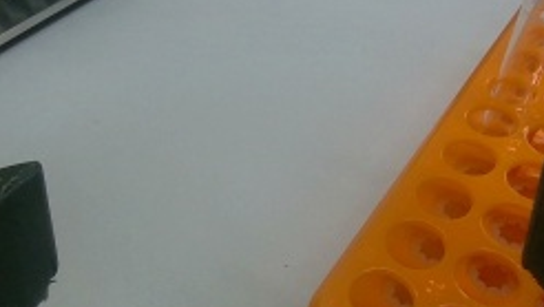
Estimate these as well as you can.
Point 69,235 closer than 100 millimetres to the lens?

nope

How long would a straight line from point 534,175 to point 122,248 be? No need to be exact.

approximately 174 millimetres

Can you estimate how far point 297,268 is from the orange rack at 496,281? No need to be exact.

approximately 85 millimetres

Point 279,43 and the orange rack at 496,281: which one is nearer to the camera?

the orange rack at 496,281

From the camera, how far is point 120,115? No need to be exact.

approximately 293 millimetres

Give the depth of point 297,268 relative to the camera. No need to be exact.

approximately 207 millimetres

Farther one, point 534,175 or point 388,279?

point 534,175

